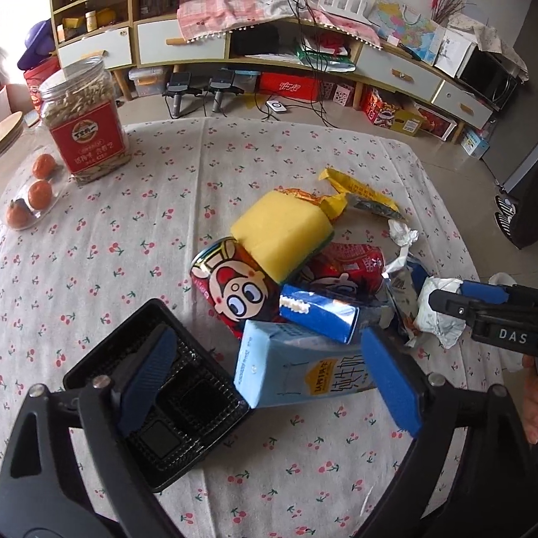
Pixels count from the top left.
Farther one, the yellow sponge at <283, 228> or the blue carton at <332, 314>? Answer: yellow sponge
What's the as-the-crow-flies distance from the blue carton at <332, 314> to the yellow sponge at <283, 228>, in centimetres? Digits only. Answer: 7.0
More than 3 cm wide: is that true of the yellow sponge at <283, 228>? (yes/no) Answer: yes
